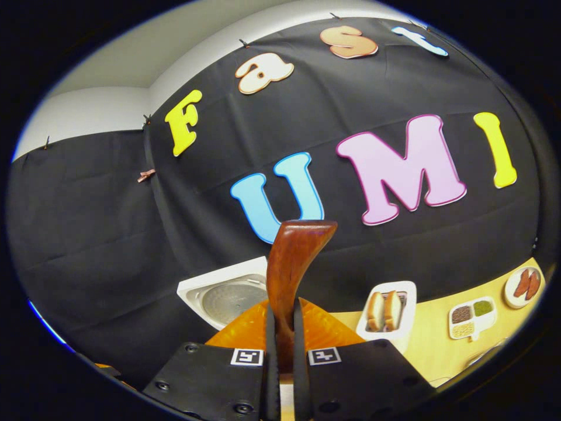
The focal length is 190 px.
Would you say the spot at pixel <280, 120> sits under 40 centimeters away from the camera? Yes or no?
no
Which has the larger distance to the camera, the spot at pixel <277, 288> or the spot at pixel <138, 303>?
the spot at pixel <138, 303>
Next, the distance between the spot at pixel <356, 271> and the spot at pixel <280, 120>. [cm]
64.0 centimeters
